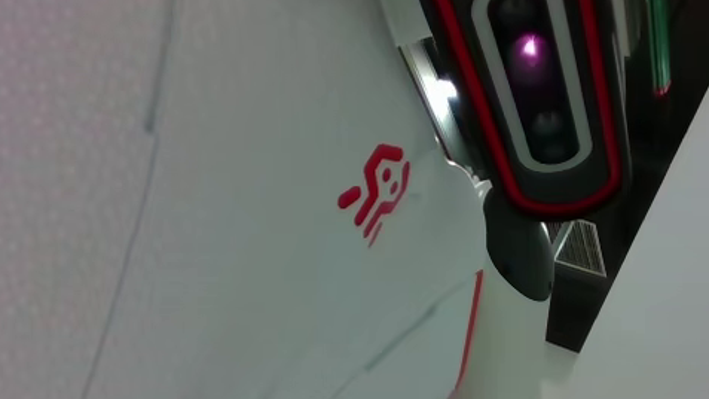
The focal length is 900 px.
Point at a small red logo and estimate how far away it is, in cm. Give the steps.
Pixel: (385, 170)
Opposite edges: (354, 223), (400, 149)
Apparent span = √((400 − 354)² + (223 − 149)²) = 87 px
Physical span ≈ 2.6 cm
Distance = focal length × physical span ÷ apparent span = 900 × 2.6 ÷ 87 = 26.9 cm
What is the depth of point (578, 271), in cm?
438.9
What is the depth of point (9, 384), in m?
0.195
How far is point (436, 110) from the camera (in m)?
0.287
